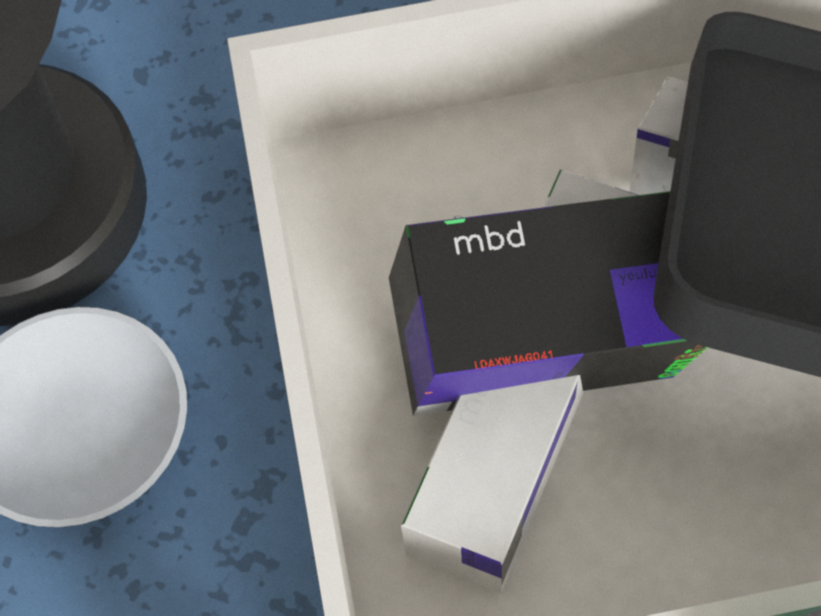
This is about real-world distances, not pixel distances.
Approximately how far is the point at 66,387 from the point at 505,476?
20.8cm

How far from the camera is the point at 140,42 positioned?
2.546ft

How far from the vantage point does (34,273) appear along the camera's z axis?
0.677 metres

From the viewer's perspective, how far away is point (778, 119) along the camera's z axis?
0.660 meters

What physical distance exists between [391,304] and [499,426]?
0.100 m

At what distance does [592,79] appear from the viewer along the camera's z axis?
2.454 feet

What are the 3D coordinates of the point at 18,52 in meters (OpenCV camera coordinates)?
(-0.149, -0.097, 0.582)

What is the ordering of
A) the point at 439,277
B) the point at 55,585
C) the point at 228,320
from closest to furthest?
the point at 439,277 < the point at 55,585 < the point at 228,320

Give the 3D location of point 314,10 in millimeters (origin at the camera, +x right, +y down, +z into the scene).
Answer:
(-49, -152, 780)

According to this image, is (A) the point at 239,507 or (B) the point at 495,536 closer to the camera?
(B) the point at 495,536

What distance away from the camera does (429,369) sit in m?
0.596

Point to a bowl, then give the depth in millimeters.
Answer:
[84,415], 679 millimeters

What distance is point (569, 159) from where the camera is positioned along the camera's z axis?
72.9 cm

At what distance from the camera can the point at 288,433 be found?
0.674 meters

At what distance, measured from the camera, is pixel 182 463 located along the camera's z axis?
2.199 ft

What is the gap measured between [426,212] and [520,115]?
0.070m

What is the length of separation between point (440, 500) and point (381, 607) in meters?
0.058

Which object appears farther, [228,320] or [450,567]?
[228,320]
